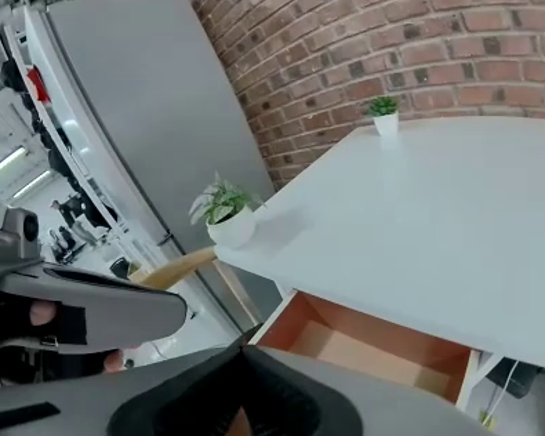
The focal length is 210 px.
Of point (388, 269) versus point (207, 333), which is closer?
point (388, 269)

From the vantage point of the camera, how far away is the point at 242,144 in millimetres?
805

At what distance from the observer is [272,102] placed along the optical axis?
2.560 ft

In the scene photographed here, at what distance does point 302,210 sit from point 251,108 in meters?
0.74

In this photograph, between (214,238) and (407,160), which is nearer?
(214,238)

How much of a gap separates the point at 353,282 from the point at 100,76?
74.5 cm

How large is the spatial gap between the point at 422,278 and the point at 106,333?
0.20m

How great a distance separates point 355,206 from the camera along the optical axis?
9.85 inches

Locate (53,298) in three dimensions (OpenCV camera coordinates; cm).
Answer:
(-9.3, 3.2, 5.6)

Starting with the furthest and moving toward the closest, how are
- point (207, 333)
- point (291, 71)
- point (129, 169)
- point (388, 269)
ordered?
point (207, 333) > point (291, 71) > point (129, 169) > point (388, 269)

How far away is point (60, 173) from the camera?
0.96 meters

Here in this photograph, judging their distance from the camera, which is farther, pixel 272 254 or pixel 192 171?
pixel 192 171

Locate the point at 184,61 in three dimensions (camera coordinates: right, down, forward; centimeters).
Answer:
(-28.2, -55.0, 60.2)

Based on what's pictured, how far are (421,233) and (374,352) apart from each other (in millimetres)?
255

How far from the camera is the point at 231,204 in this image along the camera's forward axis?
8.96 inches

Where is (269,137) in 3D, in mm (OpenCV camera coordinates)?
(-7, -349, 888)

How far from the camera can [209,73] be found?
677 millimetres

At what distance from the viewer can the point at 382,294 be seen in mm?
138

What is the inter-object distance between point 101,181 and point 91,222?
0.41m

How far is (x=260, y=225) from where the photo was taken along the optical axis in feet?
0.96

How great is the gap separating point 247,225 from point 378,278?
0.495 feet

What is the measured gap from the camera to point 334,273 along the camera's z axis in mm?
171

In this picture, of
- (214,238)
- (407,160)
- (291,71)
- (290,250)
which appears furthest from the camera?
(291,71)
